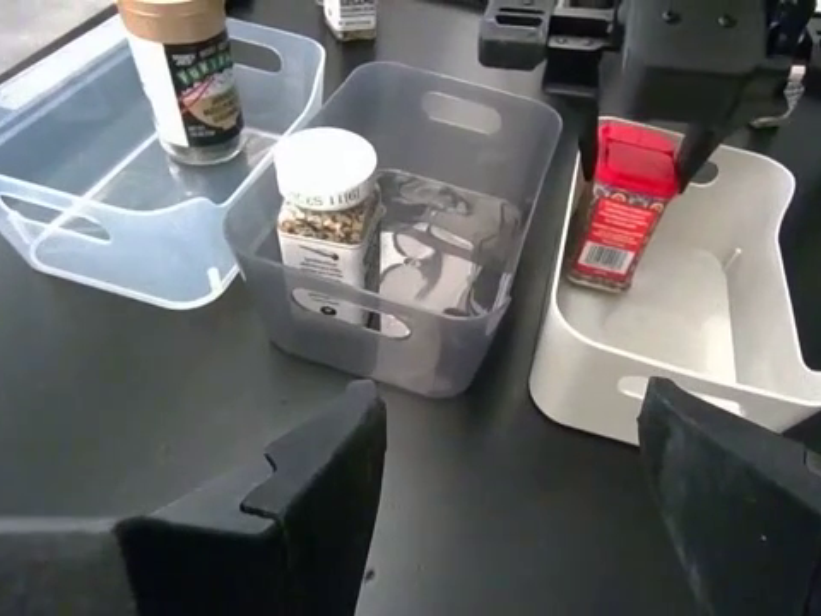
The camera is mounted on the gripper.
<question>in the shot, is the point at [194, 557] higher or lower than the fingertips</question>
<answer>lower</answer>
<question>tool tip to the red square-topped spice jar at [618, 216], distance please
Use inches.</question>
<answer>9.6 in</answer>
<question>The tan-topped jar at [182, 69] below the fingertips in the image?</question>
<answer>nope</answer>
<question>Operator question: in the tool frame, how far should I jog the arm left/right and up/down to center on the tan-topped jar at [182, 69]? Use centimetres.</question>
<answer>left by 18.6 cm, up by 8.3 cm</answer>
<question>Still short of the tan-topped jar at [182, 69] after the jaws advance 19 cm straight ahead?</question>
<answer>yep</answer>
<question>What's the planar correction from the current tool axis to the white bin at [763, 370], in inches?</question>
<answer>right by 6.4 in, down by 3.2 in</answer>
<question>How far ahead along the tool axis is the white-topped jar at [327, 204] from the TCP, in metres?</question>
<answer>0.153 m</answer>
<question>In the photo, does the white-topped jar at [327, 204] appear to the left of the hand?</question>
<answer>yep</answer>
